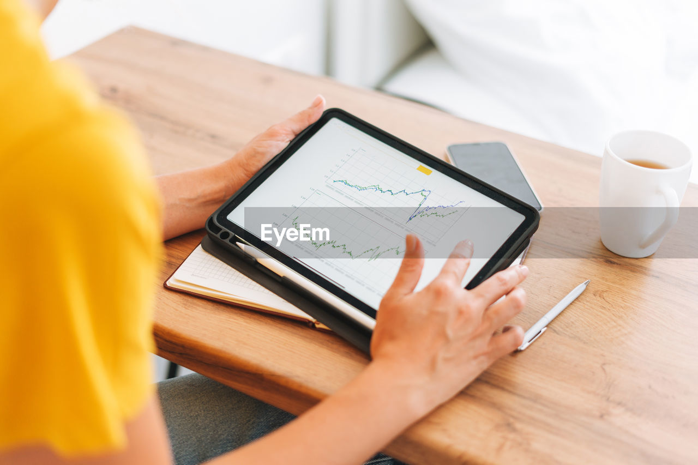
### depth of the black smartphone
Report lengths in centimetres. Digits only.
73.3

### what depth is the digital tablet at
Report lengths in centimetres. Digits only.
63.1

### Compute the depth of the white pen at (551, 315) in camera coordinates. Report lengths in centimetres. Digits only.
60.2

### Checking: how far is the white ceramic mug from my camera right now in centimetres? Digits only.
61.3

### I want to know how far the white ceramic mug at (641, 191) is from the black tablet case at (299, 291). Report lengths in centimetres. Digits only.
29.7

### What's the spatial distance between the open notebook at (237, 285) and the digital tablet at (366, 211) in centimetres? Digits only.
12.6

